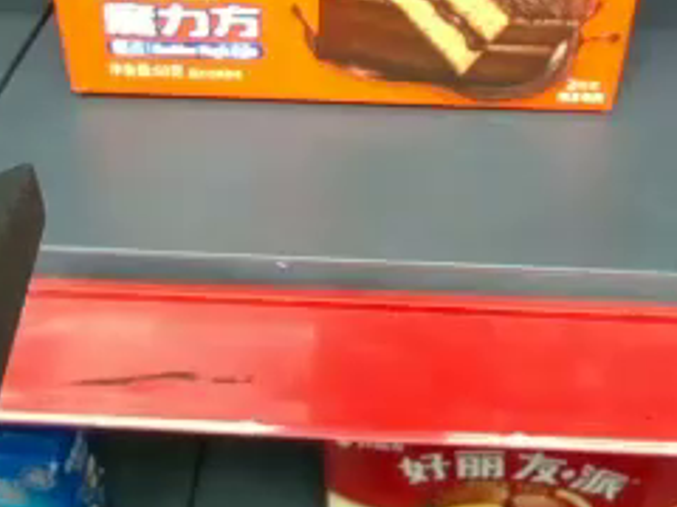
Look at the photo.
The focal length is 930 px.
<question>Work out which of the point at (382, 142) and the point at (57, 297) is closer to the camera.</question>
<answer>It's the point at (57, 297).</answer>
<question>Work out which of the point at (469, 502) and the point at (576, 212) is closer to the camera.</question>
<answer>It's the point at (576, 212).</answer>
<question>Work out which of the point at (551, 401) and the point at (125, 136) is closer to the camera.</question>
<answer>It's the point at (551, 401).</answer>
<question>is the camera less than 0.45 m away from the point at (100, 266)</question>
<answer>Yes.</answer>
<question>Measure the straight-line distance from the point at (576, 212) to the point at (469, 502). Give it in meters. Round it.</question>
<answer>About 0.42 m apart.</answer>
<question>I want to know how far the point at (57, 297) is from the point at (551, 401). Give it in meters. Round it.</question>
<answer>My estimate is 0.14 m.</answer>
